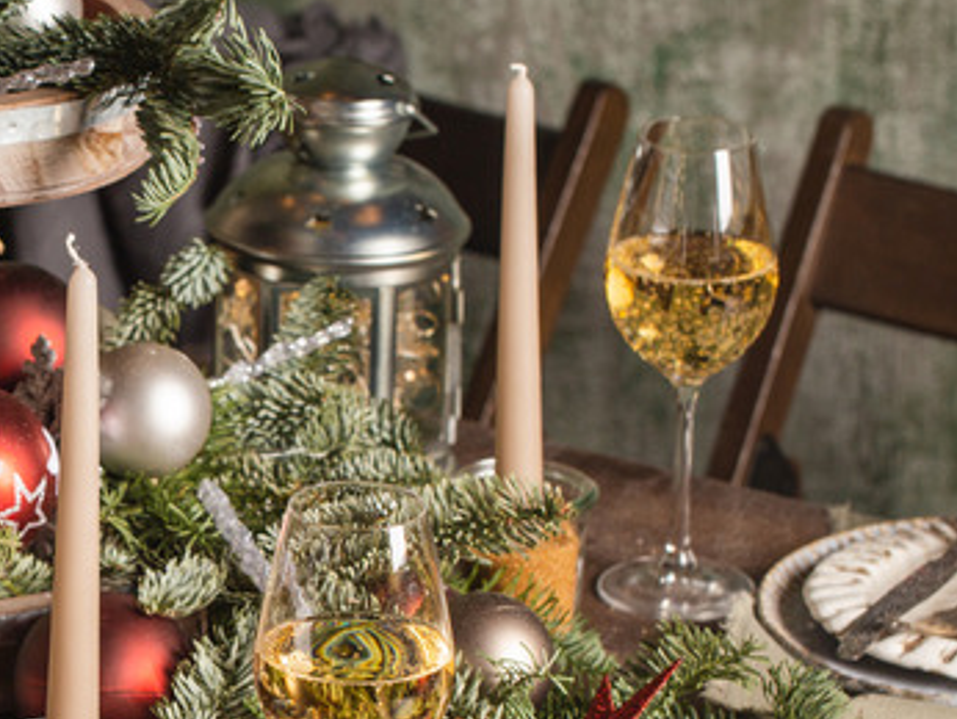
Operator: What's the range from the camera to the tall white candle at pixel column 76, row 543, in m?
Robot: 1.362 m
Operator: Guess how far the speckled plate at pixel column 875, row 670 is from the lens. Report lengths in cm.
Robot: 155.5 cm
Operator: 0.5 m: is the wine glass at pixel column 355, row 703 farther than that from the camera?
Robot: yes
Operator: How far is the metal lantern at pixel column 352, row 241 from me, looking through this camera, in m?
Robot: 1.670 m
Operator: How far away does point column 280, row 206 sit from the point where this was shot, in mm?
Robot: 1680 mm
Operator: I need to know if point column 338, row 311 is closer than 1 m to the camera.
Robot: no
